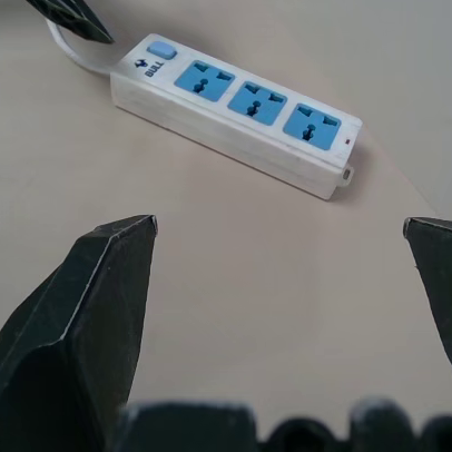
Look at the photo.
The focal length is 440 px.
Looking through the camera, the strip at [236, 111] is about 12 in away.
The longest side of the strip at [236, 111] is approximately 7 in.
